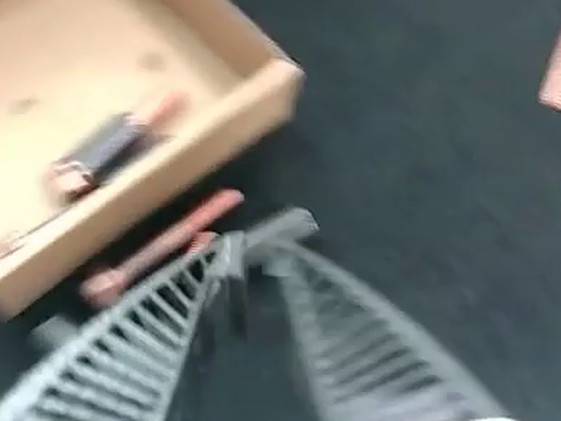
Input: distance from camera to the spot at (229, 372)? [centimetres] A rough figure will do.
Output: About 26cm.
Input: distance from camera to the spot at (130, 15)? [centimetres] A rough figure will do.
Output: About 35cm.
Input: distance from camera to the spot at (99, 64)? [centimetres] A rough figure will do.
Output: About 33cm.
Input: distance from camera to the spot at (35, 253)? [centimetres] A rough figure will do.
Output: About 25cm.
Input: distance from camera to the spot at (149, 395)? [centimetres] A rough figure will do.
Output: About 9cm.
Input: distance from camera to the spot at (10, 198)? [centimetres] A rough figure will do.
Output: About 29cm.
